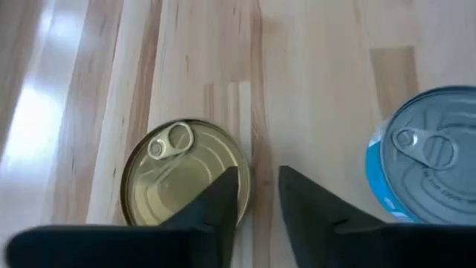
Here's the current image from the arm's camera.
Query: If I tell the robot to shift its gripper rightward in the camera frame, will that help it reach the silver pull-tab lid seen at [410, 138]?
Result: yes
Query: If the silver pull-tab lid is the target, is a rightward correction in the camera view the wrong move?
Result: no
